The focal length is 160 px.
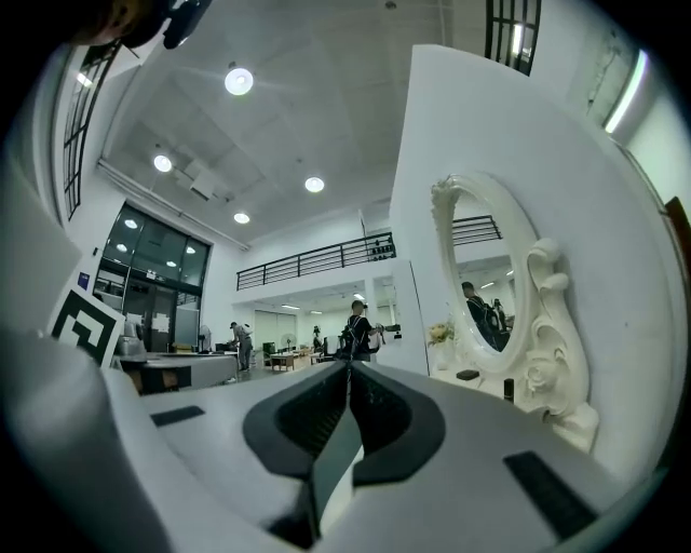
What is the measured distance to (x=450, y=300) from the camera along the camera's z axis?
68.7 cm

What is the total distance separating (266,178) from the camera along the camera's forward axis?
13.529 ft

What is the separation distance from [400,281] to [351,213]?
151.21 inches

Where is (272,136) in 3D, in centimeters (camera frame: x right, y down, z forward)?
(-187.6, -356.9, 312.3)

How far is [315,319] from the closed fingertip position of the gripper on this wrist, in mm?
6211

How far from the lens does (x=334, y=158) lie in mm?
3906

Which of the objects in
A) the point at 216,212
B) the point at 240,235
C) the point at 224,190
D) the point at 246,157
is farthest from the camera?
the point at 240,235

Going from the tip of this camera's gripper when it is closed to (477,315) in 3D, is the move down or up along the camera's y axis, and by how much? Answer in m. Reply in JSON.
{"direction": "down", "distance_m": 0.097}

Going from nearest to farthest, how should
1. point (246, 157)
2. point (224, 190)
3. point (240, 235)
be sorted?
point (246, 157), point (224, 190), point (240, 235)

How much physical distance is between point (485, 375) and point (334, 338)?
349.8 centimetres

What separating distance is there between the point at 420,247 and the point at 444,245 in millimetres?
659

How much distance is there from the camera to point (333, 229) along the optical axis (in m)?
5.083

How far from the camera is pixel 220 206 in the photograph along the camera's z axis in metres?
4.579

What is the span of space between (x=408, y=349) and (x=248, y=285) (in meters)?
5.485

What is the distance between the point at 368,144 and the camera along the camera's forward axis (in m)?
3.601

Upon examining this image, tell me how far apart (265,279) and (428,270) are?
202.09 inches

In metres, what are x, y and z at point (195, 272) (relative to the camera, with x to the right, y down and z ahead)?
(-5.203, -0.196, 4.425)

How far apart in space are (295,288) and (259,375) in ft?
8.720

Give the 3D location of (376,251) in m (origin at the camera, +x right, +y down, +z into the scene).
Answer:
(0.792, -0.745, 4.374)

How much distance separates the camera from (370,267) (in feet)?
13.738

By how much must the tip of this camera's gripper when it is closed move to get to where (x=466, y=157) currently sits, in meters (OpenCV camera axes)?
(0.377, -0.429, 0.261)

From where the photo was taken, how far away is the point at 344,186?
185.58 inches

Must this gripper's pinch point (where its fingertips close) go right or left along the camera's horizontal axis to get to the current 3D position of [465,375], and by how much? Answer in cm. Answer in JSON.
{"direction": "right", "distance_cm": 44.4}

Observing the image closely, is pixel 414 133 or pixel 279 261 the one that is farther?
pixel 279 261

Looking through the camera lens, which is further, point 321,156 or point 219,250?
point 219,250

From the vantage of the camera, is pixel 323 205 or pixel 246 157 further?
pixel 323 205

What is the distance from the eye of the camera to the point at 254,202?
476.7 cm
